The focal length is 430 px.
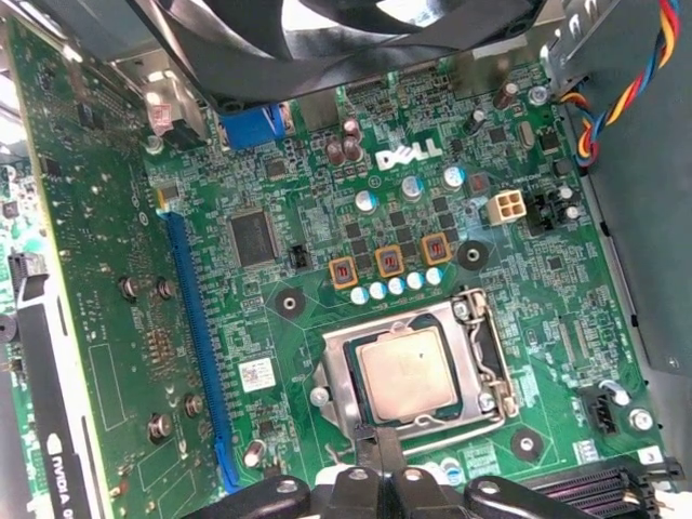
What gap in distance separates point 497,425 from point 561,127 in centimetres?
12.2

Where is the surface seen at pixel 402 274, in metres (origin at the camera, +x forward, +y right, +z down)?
(0.168, 0.022, 0.004)

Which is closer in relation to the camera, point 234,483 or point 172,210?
point 234,483

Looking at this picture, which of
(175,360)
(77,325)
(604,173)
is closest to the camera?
(77,325)

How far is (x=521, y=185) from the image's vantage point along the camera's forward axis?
0.172m

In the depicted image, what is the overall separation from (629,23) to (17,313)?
19.7 centimetres

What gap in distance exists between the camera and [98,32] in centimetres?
12.8

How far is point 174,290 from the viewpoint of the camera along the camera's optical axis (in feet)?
0.505

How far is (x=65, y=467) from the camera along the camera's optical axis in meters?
0.100

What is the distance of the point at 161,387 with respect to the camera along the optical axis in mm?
131

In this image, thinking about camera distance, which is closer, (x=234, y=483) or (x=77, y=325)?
(x=77, y=325)

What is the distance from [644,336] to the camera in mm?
171

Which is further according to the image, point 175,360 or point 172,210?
point 172,210

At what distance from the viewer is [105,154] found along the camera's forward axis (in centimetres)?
13.5

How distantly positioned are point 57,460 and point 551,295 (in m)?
0.168

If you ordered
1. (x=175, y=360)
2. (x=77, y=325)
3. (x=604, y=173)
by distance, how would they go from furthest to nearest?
(x=604, y=173)
(x=175, y=360)
(x=77, y=325)

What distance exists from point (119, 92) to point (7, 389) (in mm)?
129

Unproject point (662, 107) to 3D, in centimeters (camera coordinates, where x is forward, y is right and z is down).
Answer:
(13.3, 9.9, -4.9)

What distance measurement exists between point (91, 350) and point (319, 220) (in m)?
0.096

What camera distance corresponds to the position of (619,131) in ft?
0.509

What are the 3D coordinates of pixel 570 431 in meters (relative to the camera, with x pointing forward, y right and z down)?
(0.164, 0.087, 0.065)

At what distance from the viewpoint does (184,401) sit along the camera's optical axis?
14.2 centimetres

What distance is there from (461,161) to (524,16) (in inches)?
2.55
